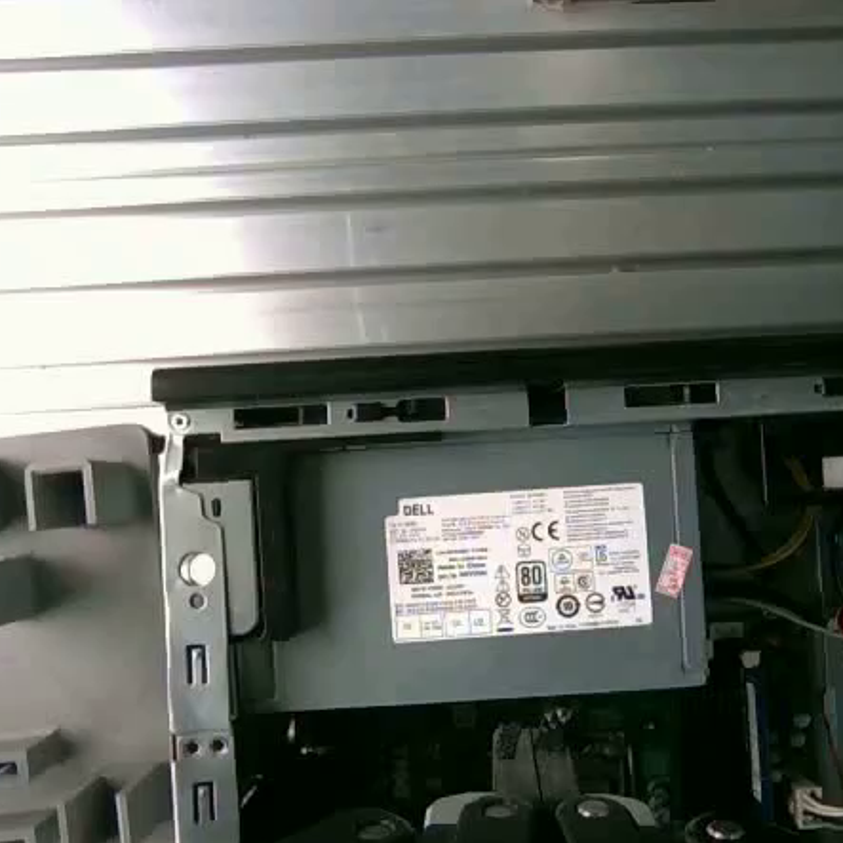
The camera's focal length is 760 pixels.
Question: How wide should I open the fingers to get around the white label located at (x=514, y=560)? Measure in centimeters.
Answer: Approx. 4.2cm.

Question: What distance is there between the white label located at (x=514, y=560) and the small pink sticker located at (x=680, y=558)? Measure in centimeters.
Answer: Approx. 4.9cm.

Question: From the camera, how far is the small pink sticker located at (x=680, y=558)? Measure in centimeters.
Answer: Approx. 22.5cm.

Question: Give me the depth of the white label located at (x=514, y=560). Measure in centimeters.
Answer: Approx. 22.4cm.

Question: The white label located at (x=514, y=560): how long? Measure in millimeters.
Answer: Approx. 77mm.

